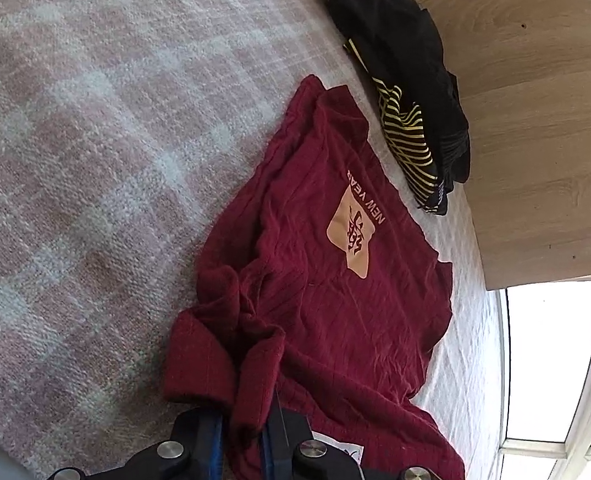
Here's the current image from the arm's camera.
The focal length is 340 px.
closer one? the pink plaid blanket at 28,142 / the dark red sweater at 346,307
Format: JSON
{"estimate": "pink plaid blanket"}
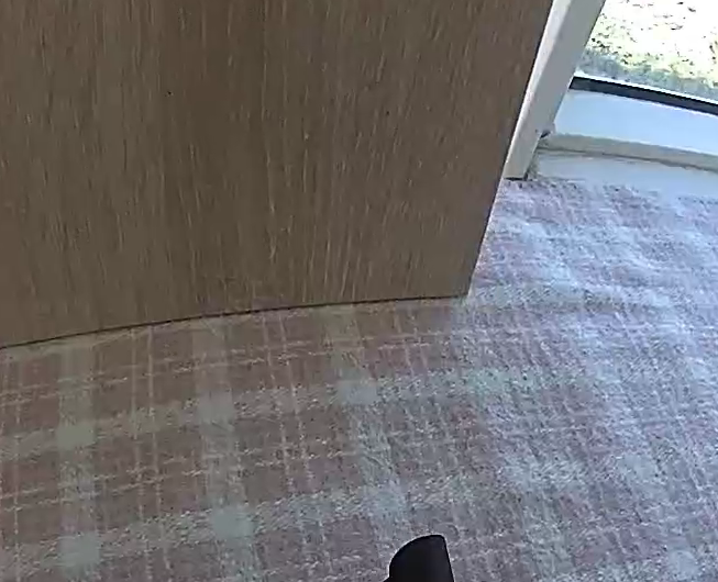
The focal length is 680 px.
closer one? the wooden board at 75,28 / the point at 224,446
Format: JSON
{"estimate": "wooden board at 75,28"}
